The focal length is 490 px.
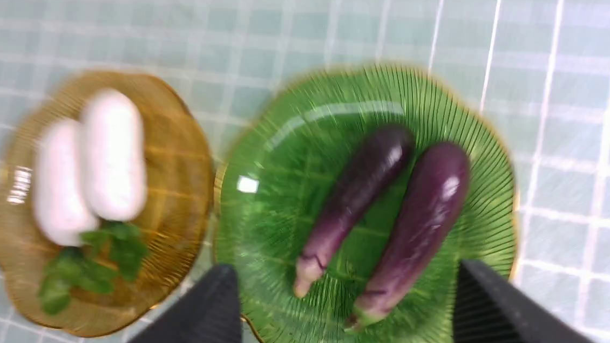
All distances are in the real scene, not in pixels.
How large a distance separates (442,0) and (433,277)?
0.242 m

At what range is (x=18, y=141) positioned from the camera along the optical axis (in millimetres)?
522

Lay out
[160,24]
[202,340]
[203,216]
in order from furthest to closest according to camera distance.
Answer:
[160,24]
[203,216]
[202,340]

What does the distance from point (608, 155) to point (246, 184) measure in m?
0.296

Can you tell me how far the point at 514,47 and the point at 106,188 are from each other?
0.380 meters

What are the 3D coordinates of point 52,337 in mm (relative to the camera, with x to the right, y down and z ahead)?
(-252, 166, 504)

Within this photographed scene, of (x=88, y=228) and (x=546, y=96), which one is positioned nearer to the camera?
(x=546, y=96)

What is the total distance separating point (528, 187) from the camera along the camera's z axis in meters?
0.386

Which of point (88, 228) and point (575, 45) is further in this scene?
point (88, 228)

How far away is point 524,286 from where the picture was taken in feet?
1.230

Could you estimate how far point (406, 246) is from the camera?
371 mm

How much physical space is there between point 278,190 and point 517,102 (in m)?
0.218

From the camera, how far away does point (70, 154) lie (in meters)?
0.485

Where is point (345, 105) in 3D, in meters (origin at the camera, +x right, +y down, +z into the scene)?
(0.034, -0.056, 0.415)

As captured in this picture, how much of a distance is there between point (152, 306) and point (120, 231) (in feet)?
0.255

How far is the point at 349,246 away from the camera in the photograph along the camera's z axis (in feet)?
1.391

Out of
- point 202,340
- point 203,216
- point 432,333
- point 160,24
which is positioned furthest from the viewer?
point 160,24

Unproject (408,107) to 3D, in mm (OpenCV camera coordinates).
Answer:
(84, -52, 394)

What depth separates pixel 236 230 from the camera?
43.7cm

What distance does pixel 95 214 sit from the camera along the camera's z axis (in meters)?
0.479

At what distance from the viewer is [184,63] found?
517 mm

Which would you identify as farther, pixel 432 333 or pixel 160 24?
pixel 160 24

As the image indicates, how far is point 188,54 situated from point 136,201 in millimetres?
162
